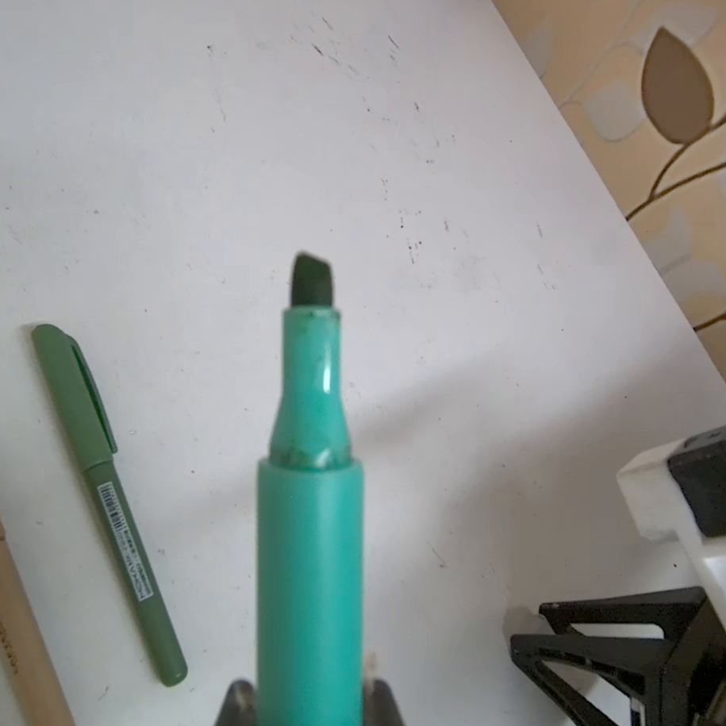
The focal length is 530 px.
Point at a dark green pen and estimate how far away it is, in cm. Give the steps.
Position in the image: (65, 369)
Edges: (49, 324), (180, 681)
Size in the image = sqrt((180 - 49)**2 + (681 - 324)**2) = 380 px
True size ~ 13.5 cm
Depth = focal length * true size / size in the image = 530 * 13.5 / 380 = 18.8 cm
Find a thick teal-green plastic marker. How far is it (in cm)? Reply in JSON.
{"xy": [308, 472], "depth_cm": 6.2}
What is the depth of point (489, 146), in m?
0.463
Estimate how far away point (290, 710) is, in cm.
6.4
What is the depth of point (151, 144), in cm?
28.1
